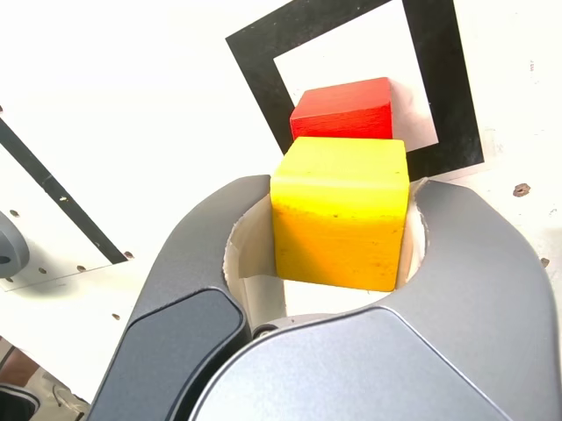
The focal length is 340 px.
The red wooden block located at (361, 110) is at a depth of 13 centimeters.
